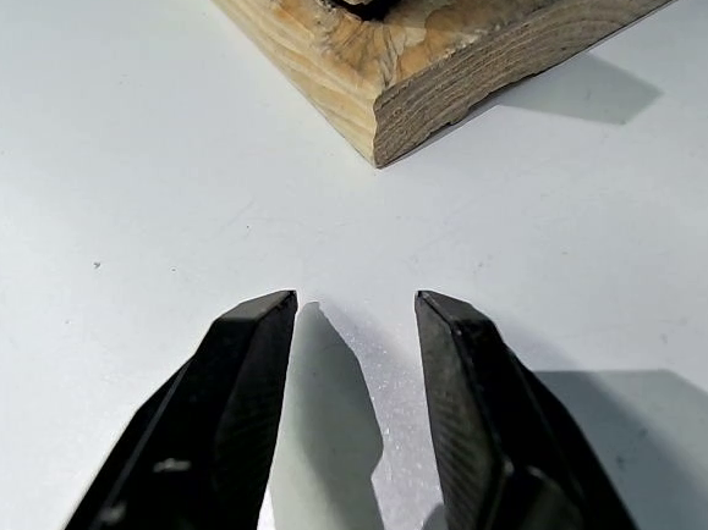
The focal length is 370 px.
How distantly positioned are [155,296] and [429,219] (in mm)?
93

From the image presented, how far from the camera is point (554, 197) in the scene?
12.5 centimetres

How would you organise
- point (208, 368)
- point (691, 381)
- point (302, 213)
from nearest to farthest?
point (208, 368), point (691, 381), point (302, 213)

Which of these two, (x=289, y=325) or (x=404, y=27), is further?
(x=404, y=27)

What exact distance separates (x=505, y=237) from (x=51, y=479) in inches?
5.80

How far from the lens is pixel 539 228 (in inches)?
4.72

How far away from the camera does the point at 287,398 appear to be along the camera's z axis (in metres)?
0.100

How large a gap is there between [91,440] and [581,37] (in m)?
0.218

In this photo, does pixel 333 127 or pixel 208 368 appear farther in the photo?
pixel 333 127

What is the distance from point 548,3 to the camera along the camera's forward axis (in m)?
0.122

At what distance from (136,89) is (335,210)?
0.111 meters

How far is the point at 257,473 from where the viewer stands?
6.9 centimetres

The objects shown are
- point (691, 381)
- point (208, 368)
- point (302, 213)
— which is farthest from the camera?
point (302, 213)

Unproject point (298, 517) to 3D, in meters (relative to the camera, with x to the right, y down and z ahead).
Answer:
(-0.013, 0.060, 0.086)

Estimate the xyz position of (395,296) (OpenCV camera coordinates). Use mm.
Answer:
(13, 10, 113)

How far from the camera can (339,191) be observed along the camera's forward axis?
13.4 centimetres

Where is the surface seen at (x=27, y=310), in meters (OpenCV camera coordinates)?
(-0.107, 0.015, 0.124)

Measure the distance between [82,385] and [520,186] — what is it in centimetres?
15.2

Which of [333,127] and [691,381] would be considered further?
[333,127]

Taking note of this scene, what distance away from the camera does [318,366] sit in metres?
0.104

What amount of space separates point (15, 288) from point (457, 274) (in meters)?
0.147

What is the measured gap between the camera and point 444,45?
4.56 inches

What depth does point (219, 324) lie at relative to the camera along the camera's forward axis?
73 millimetres
